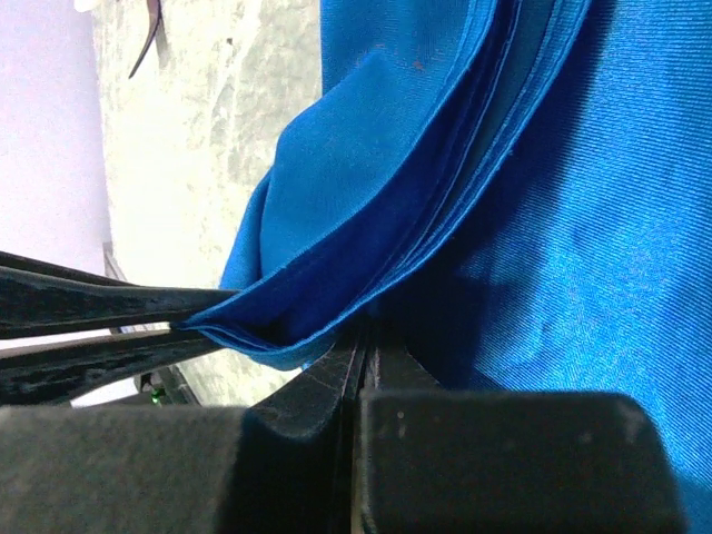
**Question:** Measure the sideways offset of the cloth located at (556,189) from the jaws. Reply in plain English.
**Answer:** The side-to-side move that centers the gripper on the cloth is 4.0 cm to the right.

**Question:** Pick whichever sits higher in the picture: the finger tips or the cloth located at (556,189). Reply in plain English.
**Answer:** The cloth located at (556,189) is higher in the picture.

